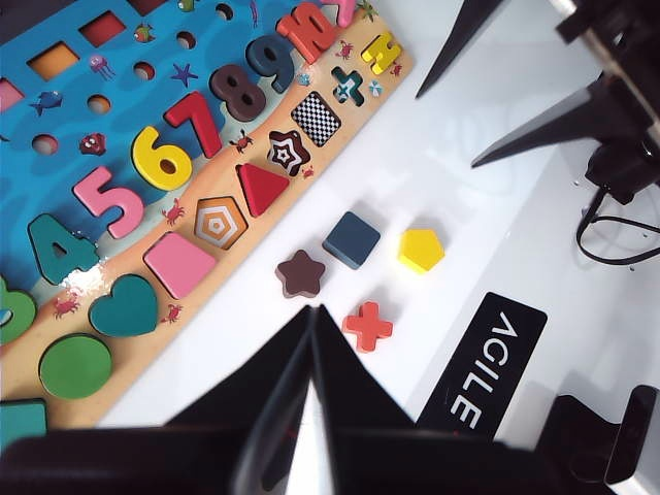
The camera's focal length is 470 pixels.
**I need to know: is the spot at pixel (370, 151) nearer the camera than the spot at pixel (96, 408) is?**
No.

**Kindly provide the distance between the spot at pixel (370, 151) and the spot at pixel (96, 408).**
0.271 meters.

**how far past the spot at pixel (14, 139) is the spot at pixel (587, 463), depth-wise**
0.116 meters.

